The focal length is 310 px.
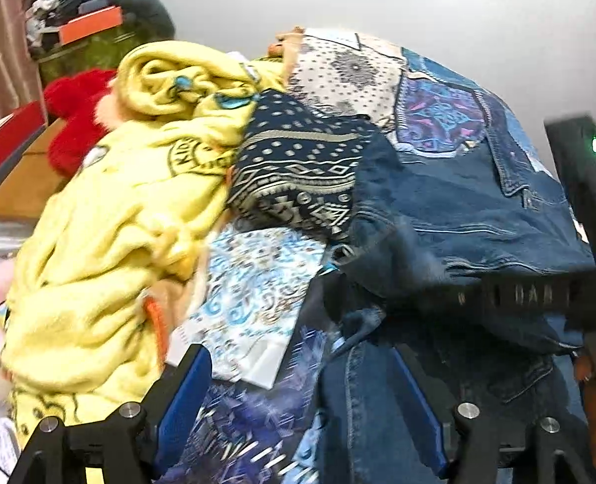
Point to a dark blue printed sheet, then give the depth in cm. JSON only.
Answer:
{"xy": [239, 456], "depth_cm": 15.9}

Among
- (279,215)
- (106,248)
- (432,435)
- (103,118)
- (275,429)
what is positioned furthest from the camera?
(103,118)

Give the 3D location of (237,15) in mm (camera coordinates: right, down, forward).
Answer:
(-281, -1097, 1137)

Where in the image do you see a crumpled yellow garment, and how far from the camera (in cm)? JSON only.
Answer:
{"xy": [116, 248], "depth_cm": 23.2}

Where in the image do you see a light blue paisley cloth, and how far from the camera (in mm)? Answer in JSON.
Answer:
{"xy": [249, 289], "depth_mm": 256}

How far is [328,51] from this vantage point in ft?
1.650

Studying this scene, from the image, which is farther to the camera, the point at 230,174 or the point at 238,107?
the point at 238,107

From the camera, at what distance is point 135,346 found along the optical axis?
8.97 inches

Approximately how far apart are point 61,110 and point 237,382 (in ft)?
1.549

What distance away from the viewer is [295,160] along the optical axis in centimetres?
31.1

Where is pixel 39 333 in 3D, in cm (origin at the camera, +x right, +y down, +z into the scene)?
(-22.7, 7.2, 18.4)

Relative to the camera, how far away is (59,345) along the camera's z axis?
0.192 meters

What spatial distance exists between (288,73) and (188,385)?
52.0 centimetres

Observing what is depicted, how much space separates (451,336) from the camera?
0.186 metres

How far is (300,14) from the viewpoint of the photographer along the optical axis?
3.681 feet

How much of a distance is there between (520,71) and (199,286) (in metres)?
1.739

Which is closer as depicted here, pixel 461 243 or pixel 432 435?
pixel 432 435

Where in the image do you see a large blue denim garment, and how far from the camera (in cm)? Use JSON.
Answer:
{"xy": [462, 210], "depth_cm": 28.9}

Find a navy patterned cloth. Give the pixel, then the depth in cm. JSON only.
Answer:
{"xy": [299, 169], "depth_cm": 30.4}

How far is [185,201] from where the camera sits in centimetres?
28.0

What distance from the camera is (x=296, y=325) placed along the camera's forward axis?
23.3 centimetres

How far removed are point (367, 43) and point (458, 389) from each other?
70.0 cm
